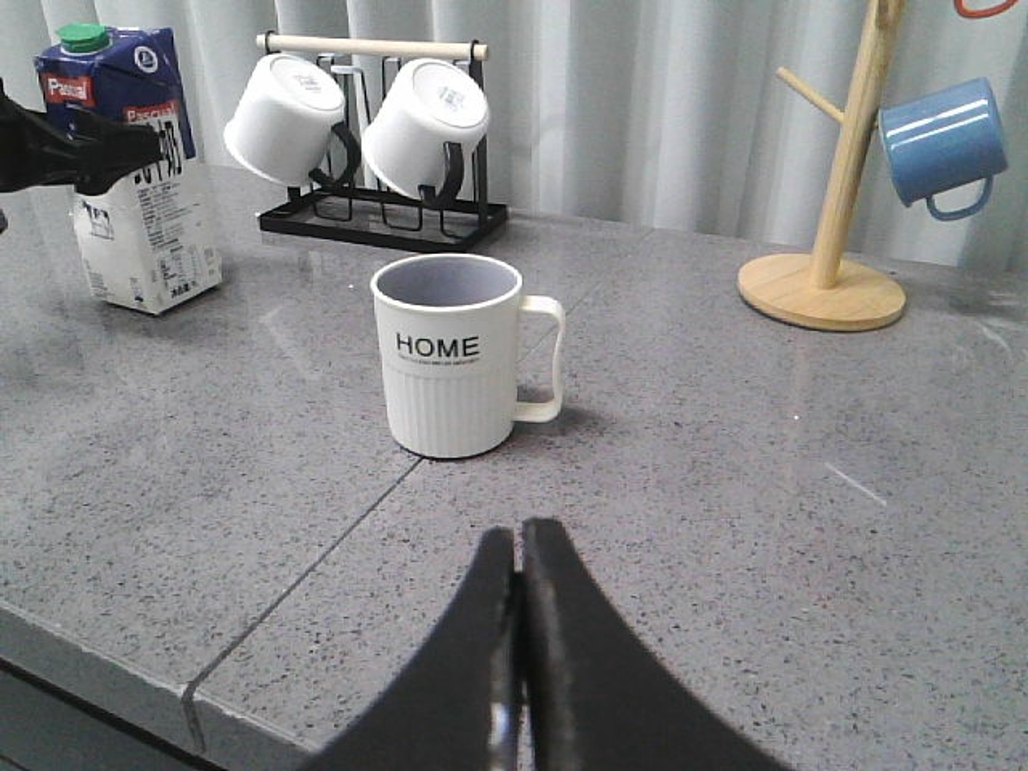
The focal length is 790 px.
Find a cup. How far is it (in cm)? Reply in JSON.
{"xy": [447, 309], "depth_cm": 40.1}
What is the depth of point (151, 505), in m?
0.419
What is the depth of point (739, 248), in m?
0.759
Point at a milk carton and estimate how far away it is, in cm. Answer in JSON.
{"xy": [145, 233], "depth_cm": 58.8}
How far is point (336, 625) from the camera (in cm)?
34.5
